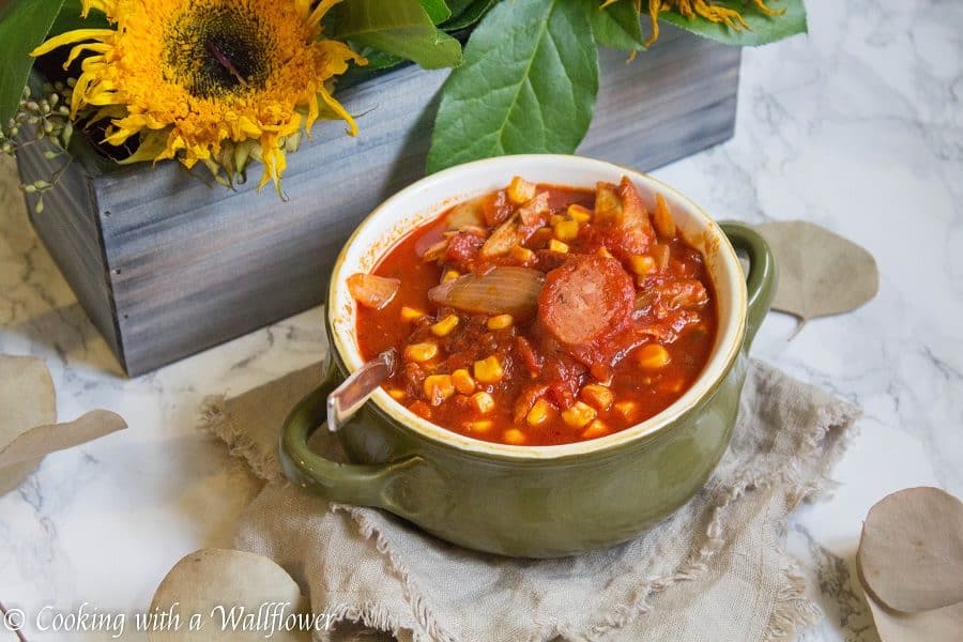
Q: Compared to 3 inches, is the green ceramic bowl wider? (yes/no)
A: yes
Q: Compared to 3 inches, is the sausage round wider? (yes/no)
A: no
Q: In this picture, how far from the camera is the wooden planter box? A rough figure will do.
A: 30 inches
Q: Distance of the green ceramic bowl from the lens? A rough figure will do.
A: 25 inches
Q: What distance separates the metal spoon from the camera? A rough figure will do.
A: 26 inches
